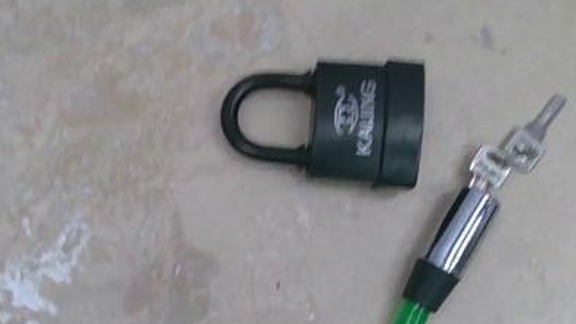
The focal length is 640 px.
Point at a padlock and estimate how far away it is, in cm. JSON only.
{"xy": [366, 133], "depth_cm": 27.3}
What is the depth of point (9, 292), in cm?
29.1
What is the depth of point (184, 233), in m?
0.29
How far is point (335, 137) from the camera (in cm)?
27.3
